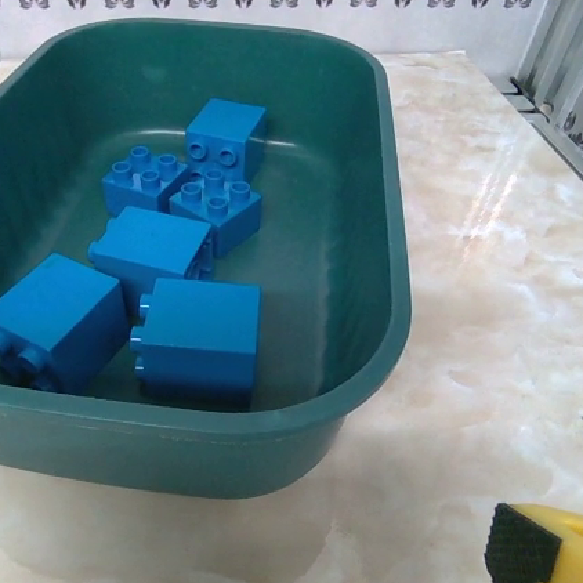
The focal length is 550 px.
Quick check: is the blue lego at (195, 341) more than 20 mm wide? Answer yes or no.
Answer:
Yes.
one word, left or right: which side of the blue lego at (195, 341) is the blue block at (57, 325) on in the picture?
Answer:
Left.
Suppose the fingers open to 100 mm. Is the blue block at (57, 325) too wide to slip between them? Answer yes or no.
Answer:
No.
